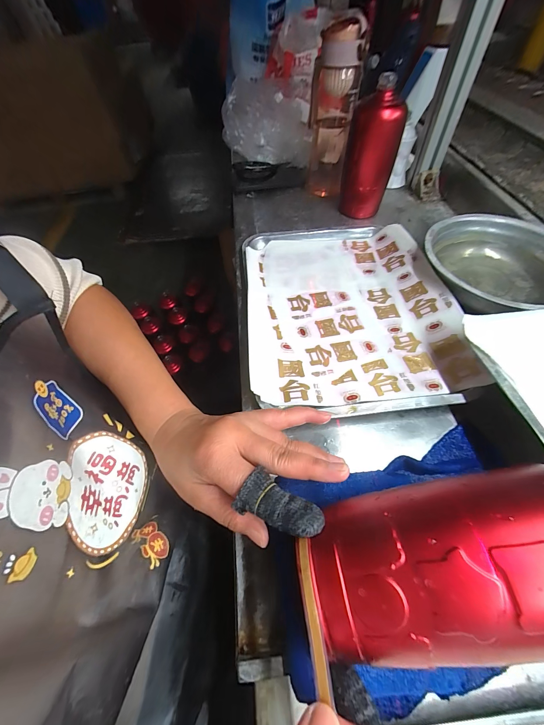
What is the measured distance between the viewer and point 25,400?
0.581ft

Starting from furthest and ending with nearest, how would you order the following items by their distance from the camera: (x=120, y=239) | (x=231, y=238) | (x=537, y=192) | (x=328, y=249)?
1. (x=120, y=239)
2. (x=231, y=238)
3. (x=537, y=192)
4. (x=328, y=249)

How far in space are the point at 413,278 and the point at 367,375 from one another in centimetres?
18.1

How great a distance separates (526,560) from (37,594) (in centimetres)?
24.2

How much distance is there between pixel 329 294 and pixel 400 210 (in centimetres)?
30.0

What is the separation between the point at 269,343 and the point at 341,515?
21.6 centimetres

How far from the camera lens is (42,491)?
16.6 cm

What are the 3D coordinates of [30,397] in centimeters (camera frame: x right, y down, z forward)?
(-15.8, 2.3, 18.1)

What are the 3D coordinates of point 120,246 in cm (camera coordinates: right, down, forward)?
(-92.4, -71.0, 169.6)

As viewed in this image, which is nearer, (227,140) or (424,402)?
(424,402)

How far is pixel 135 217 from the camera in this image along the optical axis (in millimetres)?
1733

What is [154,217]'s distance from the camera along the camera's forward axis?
1710mm

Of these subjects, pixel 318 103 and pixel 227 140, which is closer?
pixel 318 103

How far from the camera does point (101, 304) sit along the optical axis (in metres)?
0.302

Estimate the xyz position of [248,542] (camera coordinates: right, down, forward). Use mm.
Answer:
(-19, 146, 225)

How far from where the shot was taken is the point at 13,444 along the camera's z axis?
160 mm

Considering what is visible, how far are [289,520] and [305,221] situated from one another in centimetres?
52.0

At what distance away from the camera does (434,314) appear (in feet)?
1.193

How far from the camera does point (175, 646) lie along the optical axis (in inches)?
8.78

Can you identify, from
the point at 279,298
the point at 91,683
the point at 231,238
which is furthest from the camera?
the point at 231,238

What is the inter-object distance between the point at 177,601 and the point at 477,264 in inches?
22.20

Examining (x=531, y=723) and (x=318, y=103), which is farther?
(x=318, y=103)

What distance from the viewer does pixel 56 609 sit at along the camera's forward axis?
0.152 m
